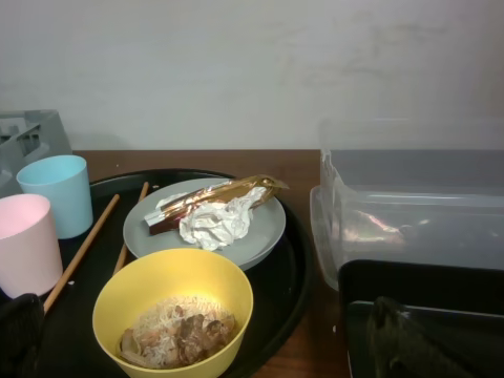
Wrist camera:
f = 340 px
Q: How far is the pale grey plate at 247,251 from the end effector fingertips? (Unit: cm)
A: 28.1 centimeters
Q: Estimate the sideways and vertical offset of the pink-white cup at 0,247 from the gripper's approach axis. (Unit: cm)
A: 17.4 centimeters left; 9.4 centimeters down
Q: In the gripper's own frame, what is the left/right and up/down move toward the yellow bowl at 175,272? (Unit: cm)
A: 2.6 centimeters left; 12.5 centimeters down
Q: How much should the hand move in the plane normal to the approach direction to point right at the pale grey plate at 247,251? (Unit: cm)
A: 4.5 centimeters right; 14.5 centimeters down
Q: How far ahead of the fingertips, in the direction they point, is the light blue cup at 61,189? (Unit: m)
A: 0.270 meters
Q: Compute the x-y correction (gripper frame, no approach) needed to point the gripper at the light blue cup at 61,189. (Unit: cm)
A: 16.0 centimeters left; 8.7 centimeters down
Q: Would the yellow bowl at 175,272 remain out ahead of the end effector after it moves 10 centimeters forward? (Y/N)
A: Y
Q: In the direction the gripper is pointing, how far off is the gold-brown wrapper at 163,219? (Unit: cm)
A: 27.2 centimeters
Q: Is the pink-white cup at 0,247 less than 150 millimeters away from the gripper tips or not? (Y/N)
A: N
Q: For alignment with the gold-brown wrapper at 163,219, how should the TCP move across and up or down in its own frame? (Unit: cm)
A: 4.9 centimeters left; 12.6 centimeters down
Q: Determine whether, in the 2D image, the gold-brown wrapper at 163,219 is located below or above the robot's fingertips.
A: above
